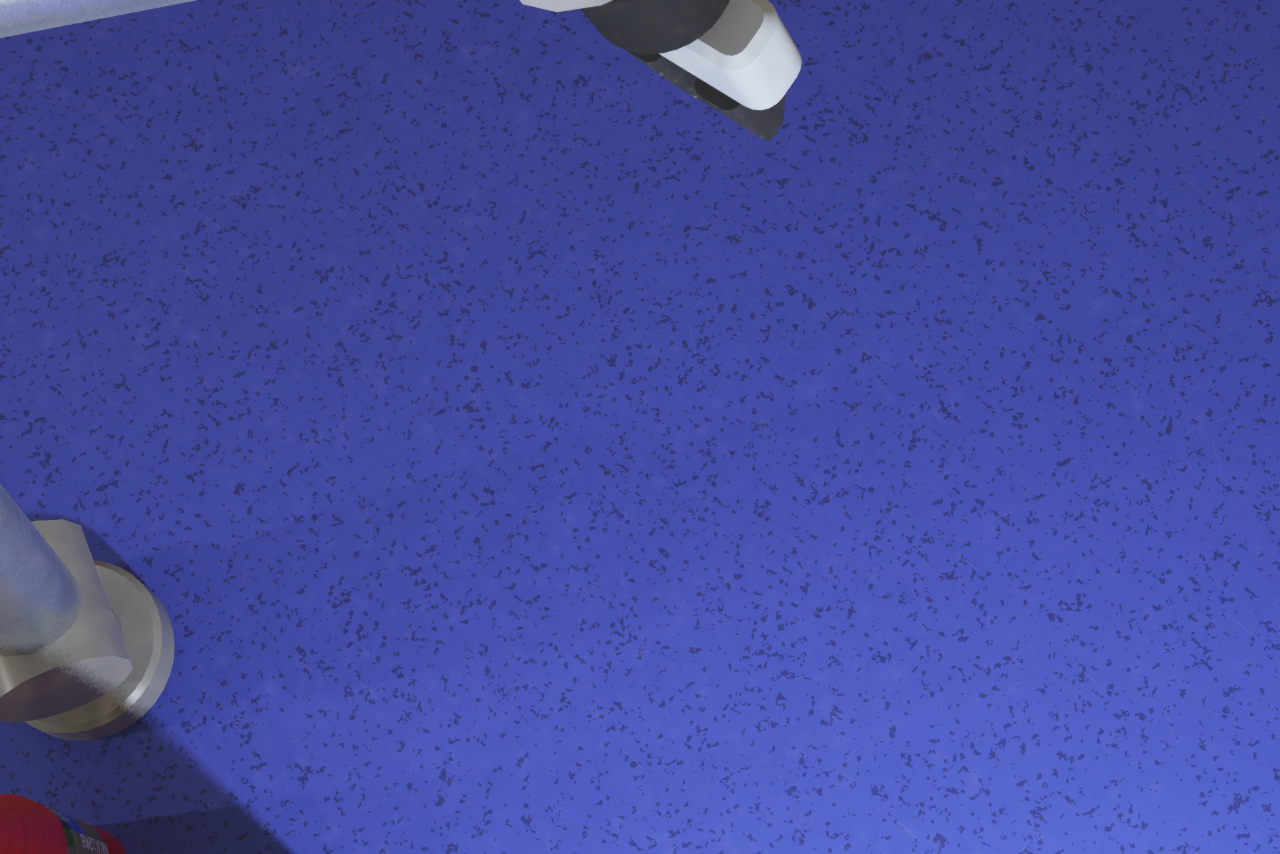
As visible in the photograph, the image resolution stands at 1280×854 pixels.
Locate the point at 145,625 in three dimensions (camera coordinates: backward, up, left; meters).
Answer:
(-1.272, -0.125, 0.312)

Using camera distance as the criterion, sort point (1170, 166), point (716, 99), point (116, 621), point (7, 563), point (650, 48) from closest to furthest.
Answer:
point (650, 48) < point (716, 99) < point (7, 563) < point (116, 621) < point (1170, 166)

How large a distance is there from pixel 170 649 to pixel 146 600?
0.04m

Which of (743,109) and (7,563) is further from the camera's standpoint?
(7,563)

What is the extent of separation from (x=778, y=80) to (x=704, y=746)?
51.4 centimetres

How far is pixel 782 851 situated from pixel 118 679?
0.42m

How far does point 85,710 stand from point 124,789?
0.193 ft

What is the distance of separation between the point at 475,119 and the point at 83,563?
421mm

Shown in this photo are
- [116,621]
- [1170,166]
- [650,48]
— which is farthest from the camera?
[1170,166]

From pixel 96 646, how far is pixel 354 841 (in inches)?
8.05

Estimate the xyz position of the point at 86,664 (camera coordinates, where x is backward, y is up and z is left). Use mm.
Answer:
(-1178, -139, 324)

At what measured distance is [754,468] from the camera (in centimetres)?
131.3

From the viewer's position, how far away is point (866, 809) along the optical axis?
1.24 m

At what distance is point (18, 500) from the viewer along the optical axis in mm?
1343

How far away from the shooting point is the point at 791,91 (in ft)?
4.59

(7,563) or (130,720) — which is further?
(130,720)

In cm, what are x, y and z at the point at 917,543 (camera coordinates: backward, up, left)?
(-128.8, -7.5, -17.8)

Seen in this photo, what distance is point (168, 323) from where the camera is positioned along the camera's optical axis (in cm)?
137.8

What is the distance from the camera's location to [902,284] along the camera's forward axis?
1.35m

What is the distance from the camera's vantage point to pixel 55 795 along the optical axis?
1276 millimetres

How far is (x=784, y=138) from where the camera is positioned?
54.67 inches

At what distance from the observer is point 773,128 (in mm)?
1002
